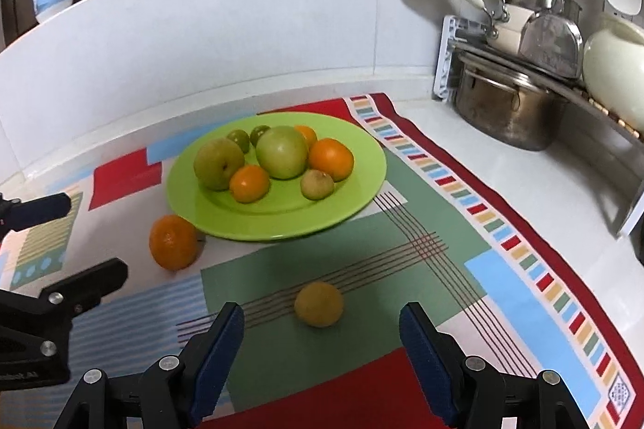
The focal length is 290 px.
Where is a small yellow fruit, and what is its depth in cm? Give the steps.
Location: (319, 305)
Edges: (297, 293), (341, 316)
Apparent size = sqrt((341 - 297)^2 + (316 - 293)^2) = 50 px
Physical size: about 2.9 cm
Depth = focal length * physical size / apparent size = 290 * 2.9 / 50 = 16.8 cm
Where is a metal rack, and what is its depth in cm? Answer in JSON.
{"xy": [541, 74], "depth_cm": 25.2}
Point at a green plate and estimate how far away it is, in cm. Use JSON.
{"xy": [364, 170], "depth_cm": 26.4}
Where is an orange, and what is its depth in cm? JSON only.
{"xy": [174, 242], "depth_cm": 18.3}
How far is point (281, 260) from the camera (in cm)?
21.0
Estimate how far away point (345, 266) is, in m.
0.205
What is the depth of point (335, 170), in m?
0.247
